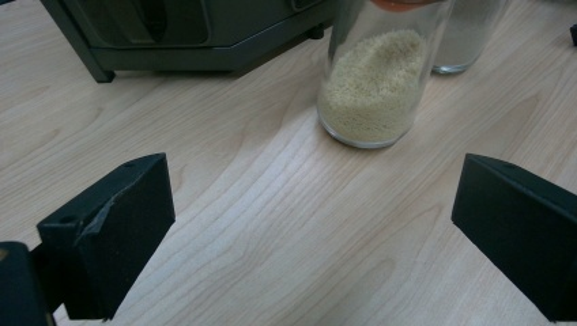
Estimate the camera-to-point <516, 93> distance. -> Approximately 22.8 centimeters
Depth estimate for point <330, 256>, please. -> Approximately 15.2 centimeters
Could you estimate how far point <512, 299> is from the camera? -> Approximately 14.0 centimeters
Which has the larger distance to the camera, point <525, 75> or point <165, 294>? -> Point <525, 75>
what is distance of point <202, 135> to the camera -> Approximately 20.1 centimeters
